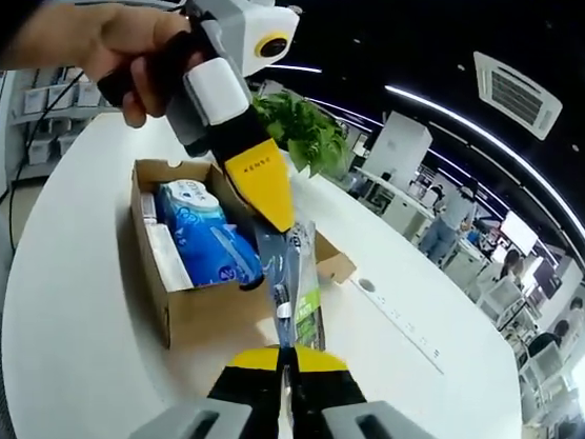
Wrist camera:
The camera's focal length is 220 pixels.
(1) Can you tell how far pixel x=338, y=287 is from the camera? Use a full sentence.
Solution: From the lens, pixel x=338, y=287 is about 378 mm away.
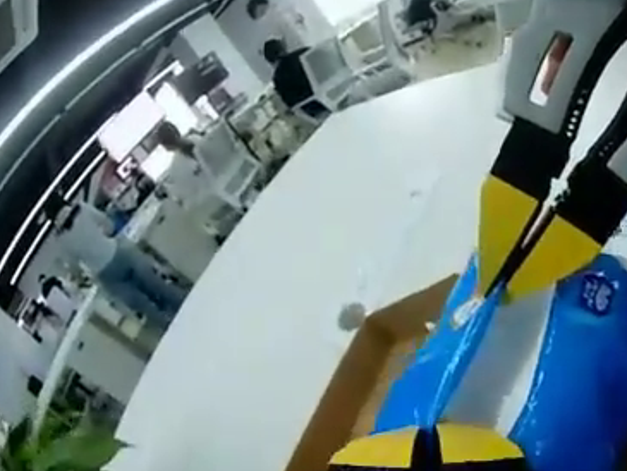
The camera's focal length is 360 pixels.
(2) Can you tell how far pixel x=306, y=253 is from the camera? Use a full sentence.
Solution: From the lens, pixel x=306, y=253 is about 623 mm away.
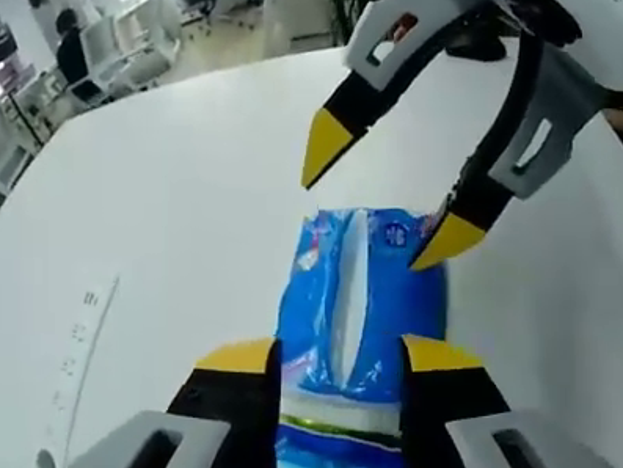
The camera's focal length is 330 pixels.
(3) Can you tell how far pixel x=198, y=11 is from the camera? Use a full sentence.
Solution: From the lens, pixel x=198, y=11 is about 3294 mm away.
